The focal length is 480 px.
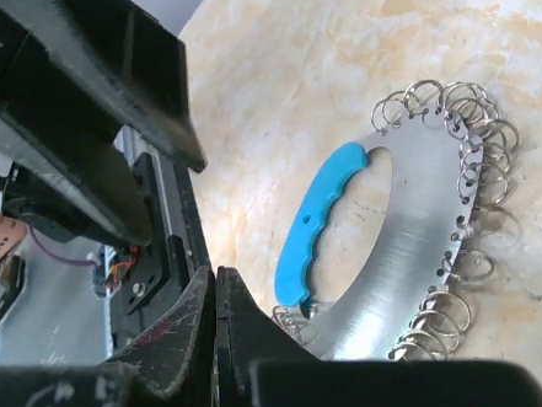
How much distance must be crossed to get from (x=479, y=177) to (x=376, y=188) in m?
0.064

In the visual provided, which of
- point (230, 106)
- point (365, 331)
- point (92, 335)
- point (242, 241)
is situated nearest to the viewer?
point (365, 331)

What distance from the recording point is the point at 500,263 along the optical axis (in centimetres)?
23.2

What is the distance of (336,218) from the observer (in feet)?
1.047

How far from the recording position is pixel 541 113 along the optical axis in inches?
9.60

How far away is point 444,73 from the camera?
297 mm

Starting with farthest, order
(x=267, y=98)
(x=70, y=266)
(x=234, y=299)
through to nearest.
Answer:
1. (x=70, y=266)
2. (x=267, y=98)
3. (x=234, y=299)

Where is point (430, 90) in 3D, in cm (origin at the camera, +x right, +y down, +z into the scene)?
(9.6, -6.8, 30.0)

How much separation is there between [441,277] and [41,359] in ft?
1.831

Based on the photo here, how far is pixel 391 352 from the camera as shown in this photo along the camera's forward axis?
0.248 m

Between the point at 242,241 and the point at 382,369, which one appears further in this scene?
the point at 242,241

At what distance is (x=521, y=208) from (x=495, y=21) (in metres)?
0.116

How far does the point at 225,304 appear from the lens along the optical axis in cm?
11.0

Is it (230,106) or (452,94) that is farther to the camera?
(230,106)

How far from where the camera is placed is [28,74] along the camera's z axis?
175 millimetres

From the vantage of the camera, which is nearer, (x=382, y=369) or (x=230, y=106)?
(x=382, y=369)

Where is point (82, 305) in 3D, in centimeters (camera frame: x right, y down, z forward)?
(-22.9, 12.5, 56.9)

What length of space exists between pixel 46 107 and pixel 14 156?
0.114 feet

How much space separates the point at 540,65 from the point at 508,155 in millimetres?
49

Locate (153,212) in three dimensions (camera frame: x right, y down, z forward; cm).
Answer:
(-12.5, 0.9, 50.2)

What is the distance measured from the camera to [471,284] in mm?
239

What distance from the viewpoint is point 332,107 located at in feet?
1.187

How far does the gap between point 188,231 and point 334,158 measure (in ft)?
0.655
